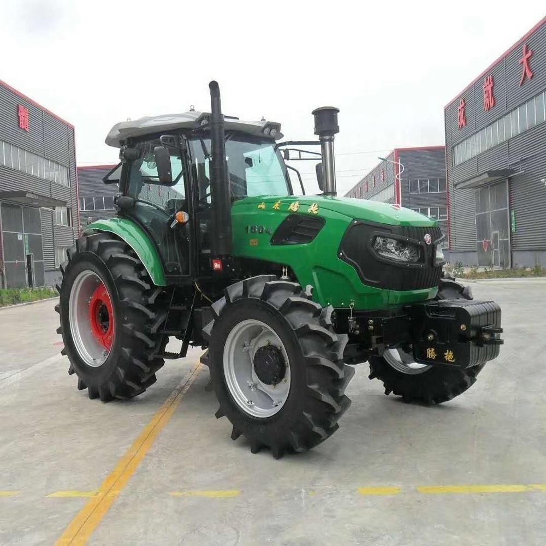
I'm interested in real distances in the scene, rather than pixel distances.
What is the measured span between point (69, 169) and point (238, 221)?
38.3 m

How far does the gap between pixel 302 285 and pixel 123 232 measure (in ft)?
7.39

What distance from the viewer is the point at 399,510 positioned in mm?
3461

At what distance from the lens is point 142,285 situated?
5805mm

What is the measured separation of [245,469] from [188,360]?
4553 mm

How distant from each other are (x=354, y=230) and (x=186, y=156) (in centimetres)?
198

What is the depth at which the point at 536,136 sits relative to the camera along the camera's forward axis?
30.8 m

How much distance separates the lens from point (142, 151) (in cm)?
627

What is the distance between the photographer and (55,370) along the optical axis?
26.1 ft

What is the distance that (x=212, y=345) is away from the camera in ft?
15.7

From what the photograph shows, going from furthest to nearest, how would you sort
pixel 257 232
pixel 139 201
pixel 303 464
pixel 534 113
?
pixel 534 113
pixel 139 201
pixel 257 232
pixel 303 464

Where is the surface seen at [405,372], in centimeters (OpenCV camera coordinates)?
(134, 101, 587)

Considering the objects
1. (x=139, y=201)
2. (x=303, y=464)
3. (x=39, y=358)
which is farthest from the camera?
(x=39, y=358)

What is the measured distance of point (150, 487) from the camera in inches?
153

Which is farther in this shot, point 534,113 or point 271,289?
point 534,113

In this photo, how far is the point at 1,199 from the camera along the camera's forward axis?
95.6ft

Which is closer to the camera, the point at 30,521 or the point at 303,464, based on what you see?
the point at 30,521

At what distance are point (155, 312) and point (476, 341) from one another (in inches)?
123

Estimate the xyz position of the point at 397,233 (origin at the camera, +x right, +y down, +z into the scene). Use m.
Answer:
(1.01, -0.32, 4.71)

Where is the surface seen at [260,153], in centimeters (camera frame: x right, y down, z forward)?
(-13, -124, 605)

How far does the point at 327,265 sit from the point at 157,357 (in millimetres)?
2237

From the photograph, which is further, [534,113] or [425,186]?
[425,186]

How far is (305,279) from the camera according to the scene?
4.85 m
